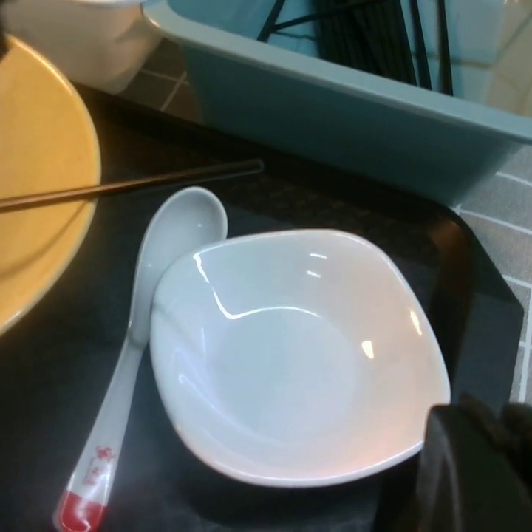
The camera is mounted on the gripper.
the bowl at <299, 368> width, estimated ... 13 cm.
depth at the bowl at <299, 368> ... 32 cm.
